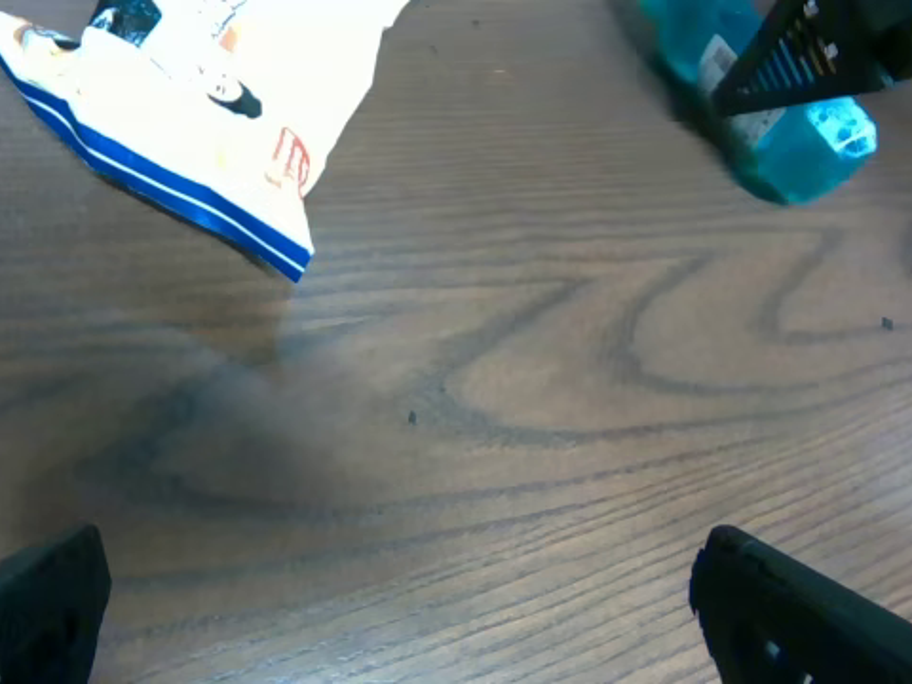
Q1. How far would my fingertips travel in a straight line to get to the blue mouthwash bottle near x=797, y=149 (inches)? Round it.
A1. 13 in

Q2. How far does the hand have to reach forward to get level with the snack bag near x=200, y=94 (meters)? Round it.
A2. 0.13 m

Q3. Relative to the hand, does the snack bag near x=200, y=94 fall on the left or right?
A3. left

